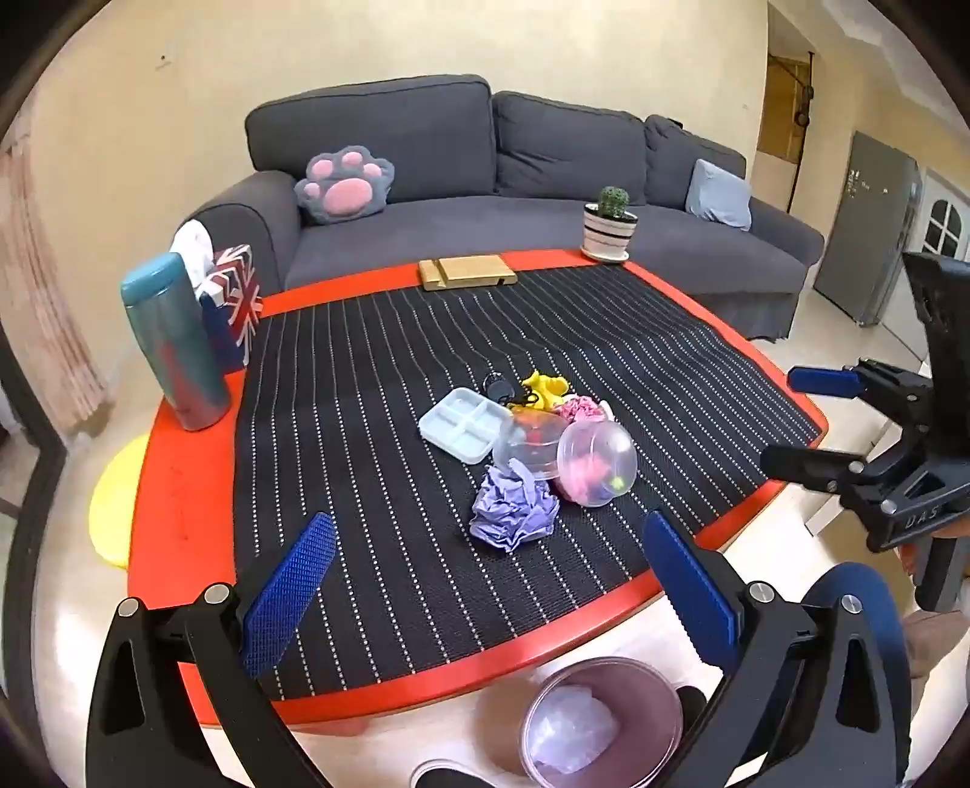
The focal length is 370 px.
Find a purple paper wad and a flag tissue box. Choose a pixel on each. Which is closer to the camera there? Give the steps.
Purple paper wad: pixel (516, 507), depth ≈ 21.1 cm
Flag tissue box: pixel (230, 299), depth ≈ 30.3 cm
Depths: 21.1 < 30.3
Answer: purple paper wad
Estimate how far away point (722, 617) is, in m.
0.060
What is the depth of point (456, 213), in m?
0.905
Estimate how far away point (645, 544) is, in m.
0.106
